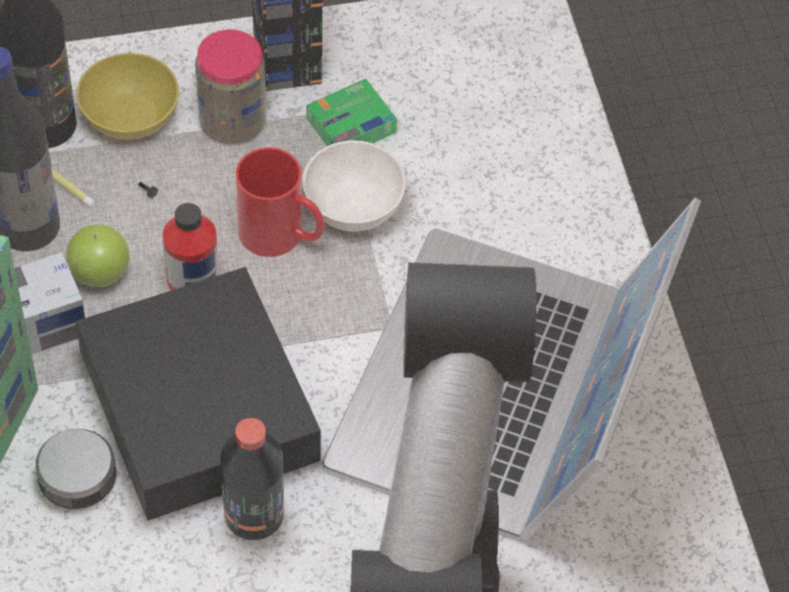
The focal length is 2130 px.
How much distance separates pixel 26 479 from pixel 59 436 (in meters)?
0.061

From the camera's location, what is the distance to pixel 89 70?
2568 millimetres

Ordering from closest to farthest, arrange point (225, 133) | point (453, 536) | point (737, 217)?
point (453, 536), point (225, 133), point (737, 217)

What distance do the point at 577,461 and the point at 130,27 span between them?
1.564m

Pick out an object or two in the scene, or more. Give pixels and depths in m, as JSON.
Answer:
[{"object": "pen", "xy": [72, 188], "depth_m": 2.515}, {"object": "box", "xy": [193, 387], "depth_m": 2.300}]

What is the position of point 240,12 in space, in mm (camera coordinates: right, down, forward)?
(-254, -467, 3503)

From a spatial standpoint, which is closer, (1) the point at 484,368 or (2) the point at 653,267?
(1) the point at 484,368

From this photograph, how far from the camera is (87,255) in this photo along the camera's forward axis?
2.399m

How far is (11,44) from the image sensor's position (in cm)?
240.8

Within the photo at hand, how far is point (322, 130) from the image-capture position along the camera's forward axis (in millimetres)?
2562

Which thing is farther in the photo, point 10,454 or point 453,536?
point 10,454

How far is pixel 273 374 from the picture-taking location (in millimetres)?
2312

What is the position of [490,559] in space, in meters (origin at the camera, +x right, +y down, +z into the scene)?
(0.095, 0.261, 2.106)

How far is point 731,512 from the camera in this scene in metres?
2.314

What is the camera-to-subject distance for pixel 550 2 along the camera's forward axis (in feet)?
8.924

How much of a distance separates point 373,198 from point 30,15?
455 millimetres

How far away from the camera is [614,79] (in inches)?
135.84

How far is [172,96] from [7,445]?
0.503 metres
